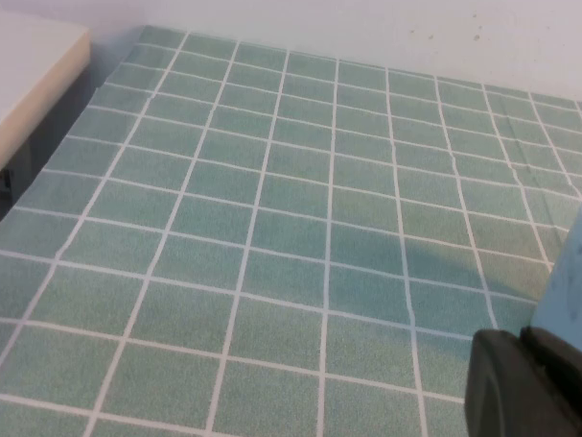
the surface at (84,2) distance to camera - 51.6 centimeters
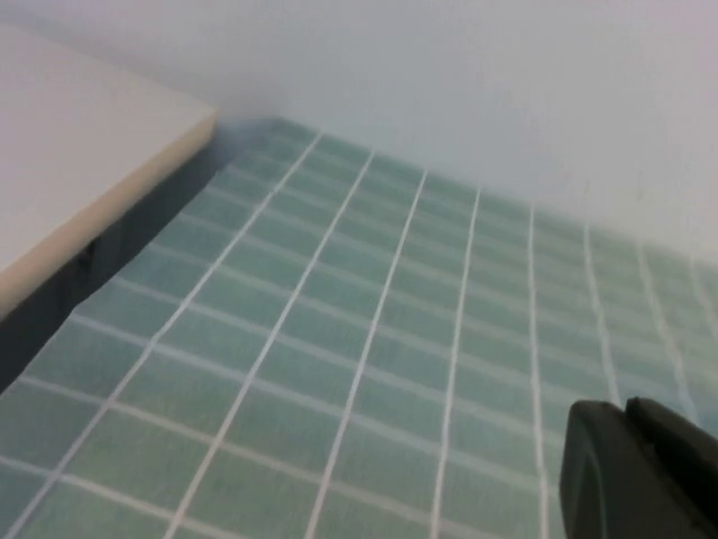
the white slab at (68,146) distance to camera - 43.6 centimeters
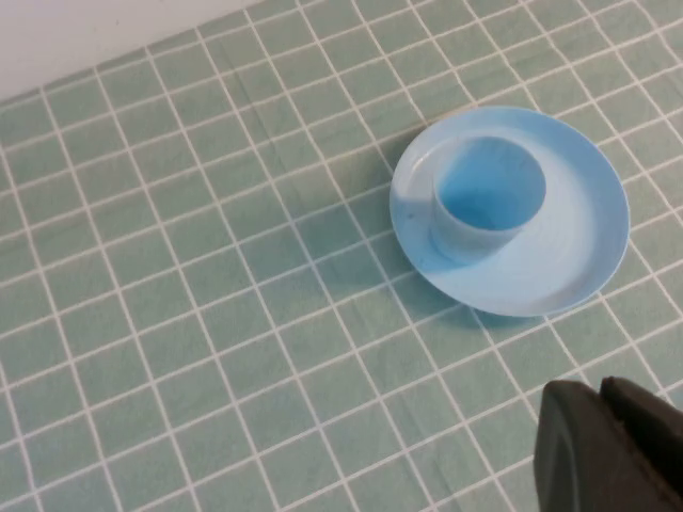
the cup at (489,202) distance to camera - 49.9 centimeters
